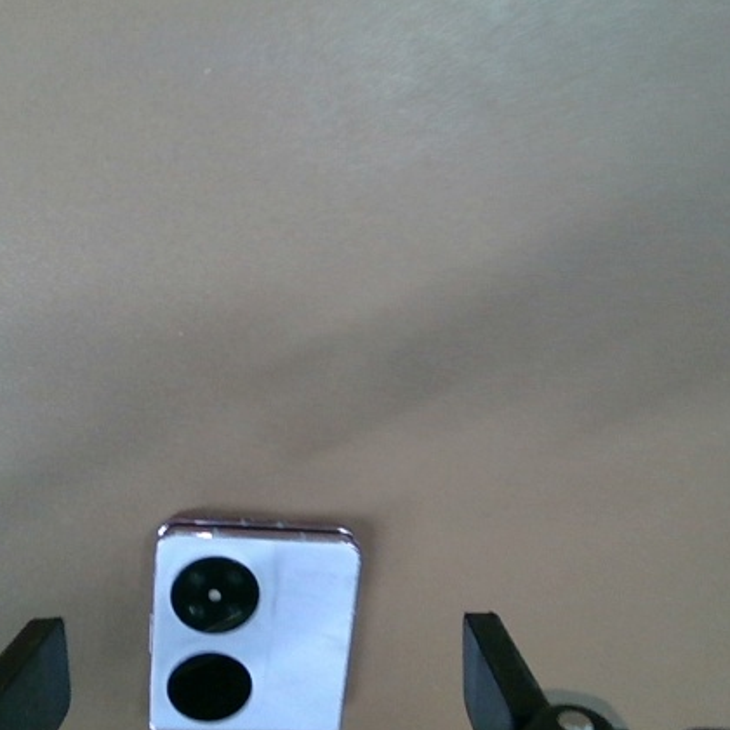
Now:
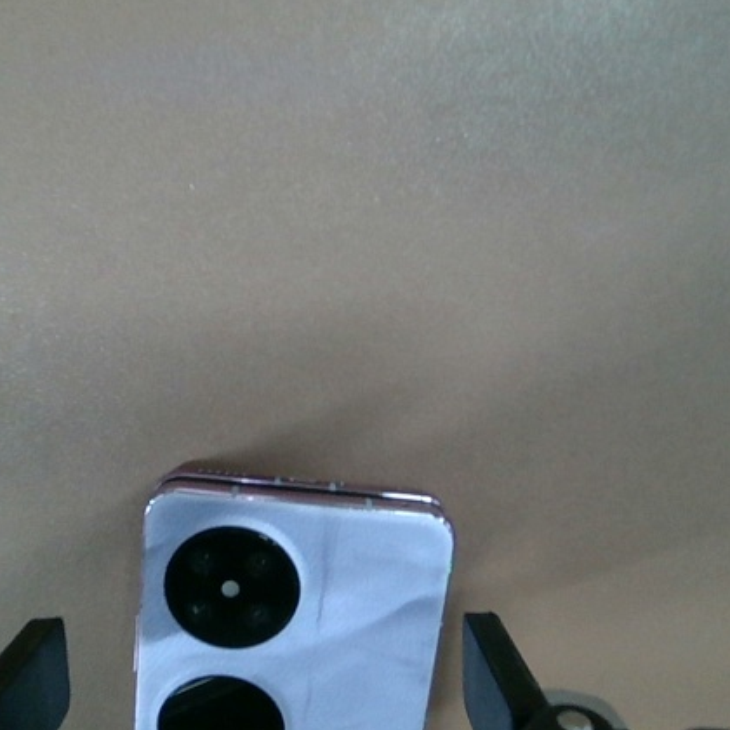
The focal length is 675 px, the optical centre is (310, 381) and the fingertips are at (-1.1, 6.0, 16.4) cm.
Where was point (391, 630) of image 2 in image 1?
[320, 617]
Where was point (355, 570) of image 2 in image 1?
[296, 580]
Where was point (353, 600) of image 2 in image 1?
[295, 599]
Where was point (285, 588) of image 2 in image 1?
[250, 593]
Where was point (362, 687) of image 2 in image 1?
[303, 656]
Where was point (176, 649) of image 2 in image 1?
[179, 636]
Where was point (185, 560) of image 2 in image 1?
[183, 579]
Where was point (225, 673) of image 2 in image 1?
[211, 650]
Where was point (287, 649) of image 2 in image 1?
[252, 632]
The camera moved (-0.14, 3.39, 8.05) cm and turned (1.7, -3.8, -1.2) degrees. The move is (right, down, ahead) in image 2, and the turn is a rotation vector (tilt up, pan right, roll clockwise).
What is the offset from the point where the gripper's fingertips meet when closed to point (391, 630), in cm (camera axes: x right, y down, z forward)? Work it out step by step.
In image 1: (320, 617)
Lens distortion: small
Without the rotation = (320, 617) rotated by (-1.7, 3.8, 1.2) degrees = (360, 641)
Disparity in x = 360 − 391 = -31 px
Pixels from centre = 360 − 310 = 50 px
Depth = (focal length × move right − pixels from centre × move ahead) / disparity = (675 × (-0.14) − 50 × 8.05) / (-31) = (-94.5 − 402.5) / (-31) = -497 / (-31) = 16.0 cm
Right of the camera = (x − centre x) × depth / focal length = (391 − 310) × 16.0 / 675 = 1.9 cm
Down from the camera = (y − centre y) × depth / focal length = (630 − 381) × 16.0 / 675 = 5.9 cm
Offset = (right, down, depth) − fingertips = (1.9, 5.9, 16.0) − (-1.1, 6.0, 16.4) = (3.0, -0.1, -0.4) cm
Is that point where the fingertips would close? maybe
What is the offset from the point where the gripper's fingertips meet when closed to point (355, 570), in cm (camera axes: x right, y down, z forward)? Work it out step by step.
In image 1: (296, 580)
Lens distortion: small
Without the rotation = (296, 580) rotated by (-1.7, 3.8, 1.2) degrees = (336, 602)
Disparity in y = 602 − 570 = 32 px
Pixels from centre = 602 − 381 = 221 px
Depth = (focal length × move down − pixels from centre × move ahead) / disparity = (675 × 3.39 − 221 × 8.05) / 32 = (2288.25 − 1779.05) / 32 = 509.2 / 32 = 15.9 cm
Right of the camera = (x − centre x) × depth / focal length = (355 − 310) × 15.9 / 675 = 1.1 cm
Down from the camera = (y − centre y) × depth / focal length = (570 − 381) × 15.9 / 675 = 4.5 cm
Offset = (right, down, depth) − fingertips = (1.1, 4.5, 15.9) − (-1.1, 6.0, 16.4) = (2.2, -1.5, -0.5) cm
Is that point where the fingertips would close? maybe
